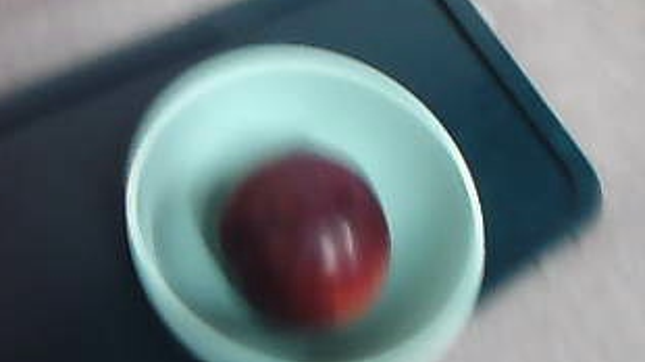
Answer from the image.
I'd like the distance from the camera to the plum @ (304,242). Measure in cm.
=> 32.3 cm.
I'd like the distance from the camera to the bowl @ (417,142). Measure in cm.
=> 35.9 cm.
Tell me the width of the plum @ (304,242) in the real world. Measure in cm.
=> 5.8 cm.
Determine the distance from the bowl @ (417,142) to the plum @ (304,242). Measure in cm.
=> 6.4 cm.
